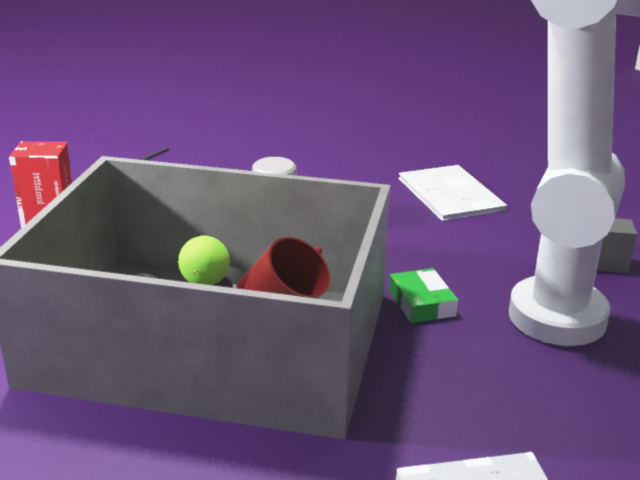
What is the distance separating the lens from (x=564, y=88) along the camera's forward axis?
0.966 metres

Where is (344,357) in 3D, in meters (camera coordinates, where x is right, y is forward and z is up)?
(0.025, 0.876, -0.121)

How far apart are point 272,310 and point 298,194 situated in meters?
0.292

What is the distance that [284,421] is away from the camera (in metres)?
0.933

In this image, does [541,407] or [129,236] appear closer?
[541,407]

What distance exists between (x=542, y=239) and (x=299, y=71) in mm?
1135

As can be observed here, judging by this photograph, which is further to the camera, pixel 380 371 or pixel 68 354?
pixel 380 371

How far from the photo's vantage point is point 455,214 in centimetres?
139.6

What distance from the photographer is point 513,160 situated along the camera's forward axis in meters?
1.615

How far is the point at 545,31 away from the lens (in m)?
2.448

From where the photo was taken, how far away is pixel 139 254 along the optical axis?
48.25 inches

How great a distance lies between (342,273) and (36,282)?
1.385ft

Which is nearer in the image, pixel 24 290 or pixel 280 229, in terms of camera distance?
pixel 24 290

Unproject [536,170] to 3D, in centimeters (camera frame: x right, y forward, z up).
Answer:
(40.1, 157.5, 12.9)

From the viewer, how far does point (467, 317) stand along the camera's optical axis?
3.745 ft

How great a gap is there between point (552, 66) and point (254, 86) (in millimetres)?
1099

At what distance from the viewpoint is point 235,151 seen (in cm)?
163.3
